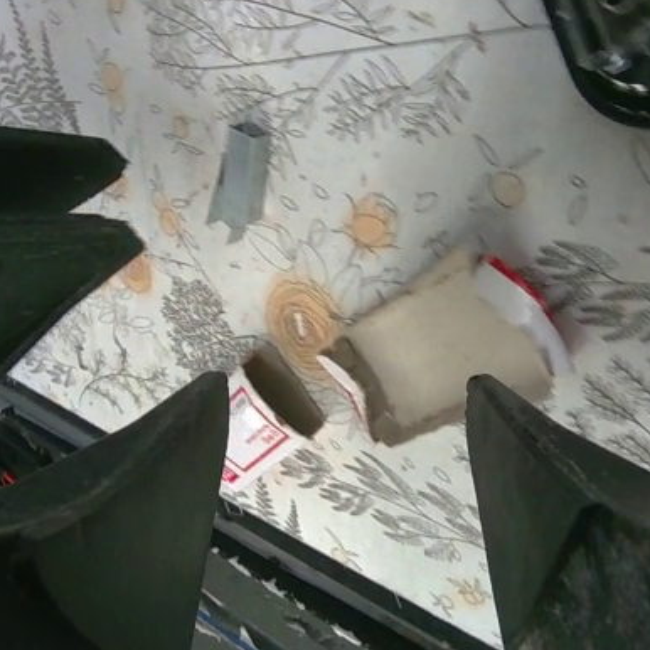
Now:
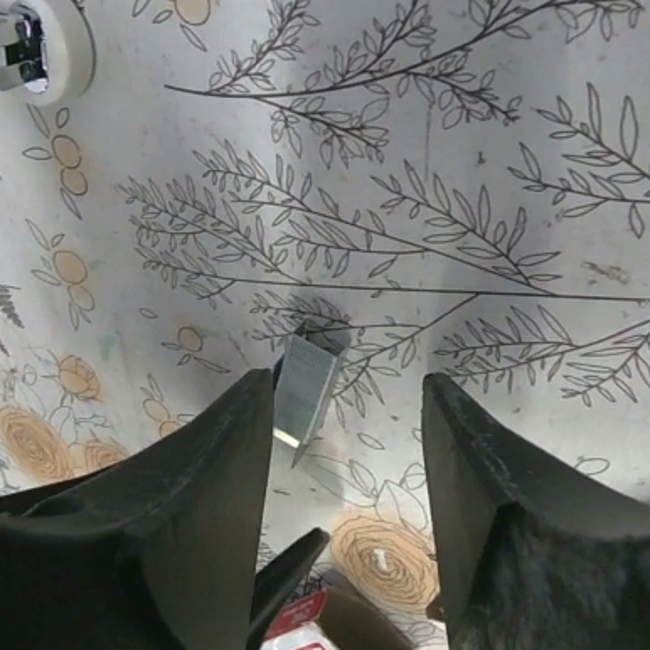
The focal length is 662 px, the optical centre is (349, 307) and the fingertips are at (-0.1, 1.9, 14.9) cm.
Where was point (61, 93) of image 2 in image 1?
out of view
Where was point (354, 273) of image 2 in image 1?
[274, 48]
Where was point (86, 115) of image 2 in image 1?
out of view
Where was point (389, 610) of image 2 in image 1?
[306, 378]
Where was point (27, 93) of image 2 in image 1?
out of view
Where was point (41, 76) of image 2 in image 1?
out of view
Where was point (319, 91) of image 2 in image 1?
out of view
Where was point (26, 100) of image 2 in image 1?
out of view
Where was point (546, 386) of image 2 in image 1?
[393, 129]
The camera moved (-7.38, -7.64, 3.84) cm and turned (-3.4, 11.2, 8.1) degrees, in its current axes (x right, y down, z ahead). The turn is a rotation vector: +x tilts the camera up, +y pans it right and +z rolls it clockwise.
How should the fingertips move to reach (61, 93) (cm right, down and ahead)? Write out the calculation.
Same point in image 1: out of view, so can't triangulate
Depth ≈ 15.1 cm
Right of the camera = (x - centre x) * depth / focal length = (61 - 349) * 15.1 / 662 = -6.6 cm
Down from the camera = (y - centre y) * depth / focal length = (93 - 307) * 15.1 / 662 = -4.9 cm
Offset = (right, down, depth) - fingertips = (-6.6, -4.9, 15.1) - (-0.1, 1.9, 14.9) = (-6.5, -6.8, 0.2) cm
Between the fingers? no
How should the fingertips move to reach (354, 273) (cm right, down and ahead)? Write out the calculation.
Same point in image 1: (274, 48)
Lens distortion: small
Corrected for the turn = (274, 48) rotated by (3.4, -11.2, -8.1) degrees = (92, 11)
Disparity in x = 92 - 354 = -262 px
Pixels from centre = 92 - 349 = -257 px
Depth = (focal length * move right - pixels from centre * move ahead) / disparity = (662 * (-7.38) - (-257) * 3.84) / (-262) = (-4885.56 - (-986.88)) / (-262) = -3898.68 / (-262) = 14.9 cm
Right of the camera = (x - centre x) * depth / focal length = (354 - 349) * 14.9 / 662 = 0.1 cm
Down from the camera = (y - centre y) * depth / focal length = (273 - 307) * 14.9 / 662 = -0.8 cm
Offset = (right, down, depth) - fingertips = (0.1, -0.8, 14.9) - (-0.1, 1.9, 14.9) = (0.2, -2.7, 0.0) cm
Between the fingers? no
